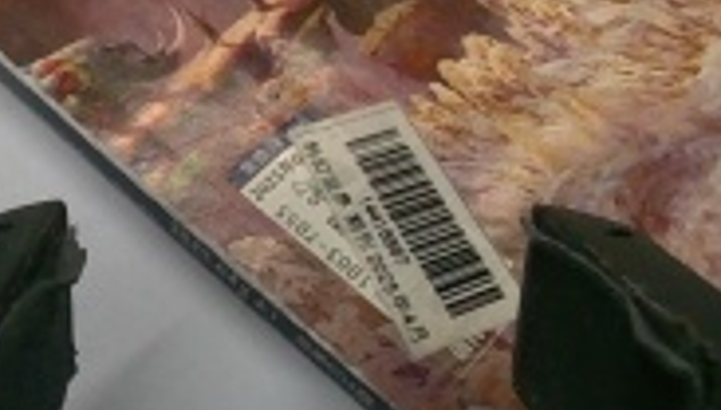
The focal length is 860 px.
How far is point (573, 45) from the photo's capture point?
0.155 m

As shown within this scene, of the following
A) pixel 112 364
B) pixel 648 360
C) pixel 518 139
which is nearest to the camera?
pixel 648 360

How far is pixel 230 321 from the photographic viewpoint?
4.75 inches

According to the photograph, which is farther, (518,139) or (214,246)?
(518,139)

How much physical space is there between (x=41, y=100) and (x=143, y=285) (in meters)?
0.034

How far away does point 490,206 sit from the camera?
0.132 meters

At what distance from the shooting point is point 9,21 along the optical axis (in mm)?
132

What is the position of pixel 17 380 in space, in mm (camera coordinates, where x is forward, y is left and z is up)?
(72, 31, -16)

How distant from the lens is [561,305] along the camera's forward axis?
9.2 cm

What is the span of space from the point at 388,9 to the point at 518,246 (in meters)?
0.048

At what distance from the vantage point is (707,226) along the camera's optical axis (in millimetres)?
140

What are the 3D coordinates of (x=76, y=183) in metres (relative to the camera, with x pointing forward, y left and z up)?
(0.127, 0.044, 0.003)

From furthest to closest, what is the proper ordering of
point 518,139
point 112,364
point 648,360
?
point 518,139
point 112,364
point 648,360

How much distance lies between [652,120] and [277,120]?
0.062 m

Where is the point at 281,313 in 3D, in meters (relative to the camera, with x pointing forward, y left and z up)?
(0.118, 0.011, -0.015)

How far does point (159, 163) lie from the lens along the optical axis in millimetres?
124

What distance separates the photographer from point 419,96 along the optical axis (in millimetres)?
141

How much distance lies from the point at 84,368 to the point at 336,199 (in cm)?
4.3

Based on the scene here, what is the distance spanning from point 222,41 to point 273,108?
1.6 centimetres

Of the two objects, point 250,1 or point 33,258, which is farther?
point 250,1

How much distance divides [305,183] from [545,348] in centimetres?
4.7

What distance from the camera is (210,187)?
0.123 meters

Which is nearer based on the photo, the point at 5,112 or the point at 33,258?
the point at 33,258
